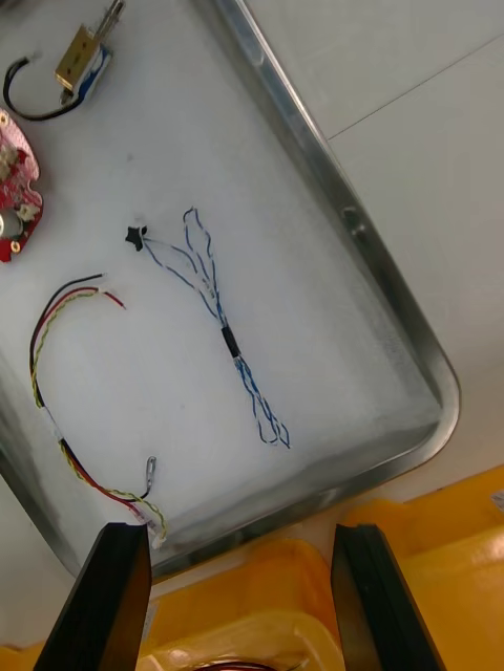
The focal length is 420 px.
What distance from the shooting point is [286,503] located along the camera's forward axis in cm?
23.1

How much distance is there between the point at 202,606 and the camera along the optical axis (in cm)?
23.4

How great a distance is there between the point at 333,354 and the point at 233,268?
0.240 feet

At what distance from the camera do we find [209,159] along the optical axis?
22.1cm

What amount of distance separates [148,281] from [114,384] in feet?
0.22

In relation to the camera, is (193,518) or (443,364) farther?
(193,518)

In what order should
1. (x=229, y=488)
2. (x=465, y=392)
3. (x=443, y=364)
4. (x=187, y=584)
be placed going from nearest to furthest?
1. (x=443, y=364)
2. (x=465, y=392)
3. (x=229, y=488)
4. (x=187, y=584)

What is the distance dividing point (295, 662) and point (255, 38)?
0.31 meters

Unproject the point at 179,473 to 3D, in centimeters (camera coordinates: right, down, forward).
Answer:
(-4.0, 8.6, 25.6)

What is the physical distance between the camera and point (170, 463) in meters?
0.26

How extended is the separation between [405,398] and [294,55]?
19.0 cm

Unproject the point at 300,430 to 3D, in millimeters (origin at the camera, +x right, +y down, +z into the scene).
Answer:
(33, 55, 240)

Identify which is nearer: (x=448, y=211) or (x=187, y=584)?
(x=448, y=211)

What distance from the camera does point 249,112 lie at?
214mm

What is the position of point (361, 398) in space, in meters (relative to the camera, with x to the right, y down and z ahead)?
(0.066, 0.036, 0.232)

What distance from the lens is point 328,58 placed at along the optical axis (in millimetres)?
206

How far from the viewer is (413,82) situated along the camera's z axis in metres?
0.20

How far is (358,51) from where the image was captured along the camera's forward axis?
203mm

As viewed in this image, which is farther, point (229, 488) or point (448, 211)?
point (229, 488)

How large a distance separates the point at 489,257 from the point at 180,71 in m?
0.19

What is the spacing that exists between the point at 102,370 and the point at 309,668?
19.1 centimetres

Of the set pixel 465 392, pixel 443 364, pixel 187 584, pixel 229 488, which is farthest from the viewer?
pixel 187 584

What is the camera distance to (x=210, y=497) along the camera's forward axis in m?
0.26
